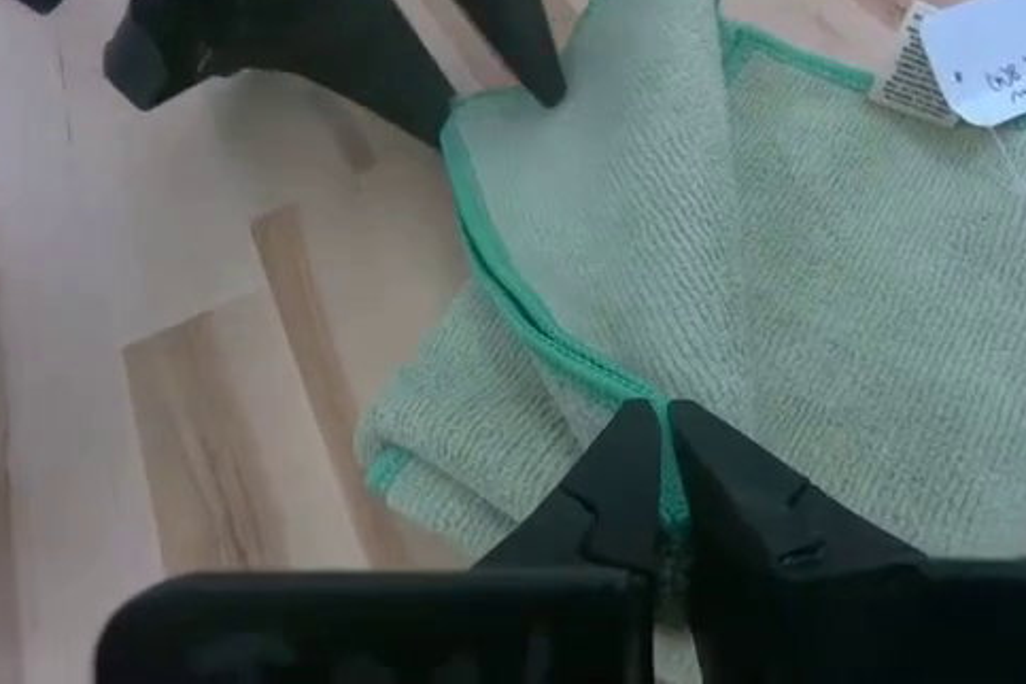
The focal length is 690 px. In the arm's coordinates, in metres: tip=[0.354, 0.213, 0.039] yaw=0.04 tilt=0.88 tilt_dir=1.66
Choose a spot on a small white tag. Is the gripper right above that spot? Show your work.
Small white tag: pixel (1005, 64)
Where the gripper would land: (652, 511)
Offset right in the picture ≈ 0.103 m
Offset up in the picture ≈ 0.114 m
Picture right, in the arm's axes = (cos(yaw), sin(yaw)) = (cos(0.04), sin(0.04)) = (0.999, 0.040)
Picture up, in the arm's axes = (-sin(yaw), cos(yaw)) = (-0.040, 0.999)
Move = offset right × picture right + offset up × picture up = 0.103 × (0.999, 0.040) + 0.114 × (-0.040, 0.999) = (0.098, 0.118) m
Goal = tip + move = (0.354, 0.213) + (0.098, 0.118) = (0.452, 0.331) m
Length of the move = √(0.098² + 0.118²) = 0.153 m
Lined up (within 0.02 m)? 0.153 ≥ 0.02, so no
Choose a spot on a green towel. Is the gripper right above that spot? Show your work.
Green towel: pixel (770, 251)
Where the gripper would land: (652, 511)
Offset right in the picture ≈ 0.036 m
Offset up in the picture ≈ 0.070 m
Picture right, in the arm's axes = (cos(yaw), sin(yaw)) = (cos(0.04), sin(0.04)) = (0.999, 0.040)
Picture up, in the arm's axes = (-sin(yaw), cos(yaw)) = (-0.040, 0.999)
Move = offset right × picture right + offset up × picture up = 0.036 × (0.999, 0.040) + 0.070 × (-0.040, 0.999) = (0.033, 0.071) m
Goal = tip + move = (0.354, 0.213) + (0.033, 0.071) = (0.387, 0.284) m
Length of the move = √(0.033² + 0.071²) = 0.078 m
Lined up (within 0.02 m)? 0.078 ≥ 0.02, so no
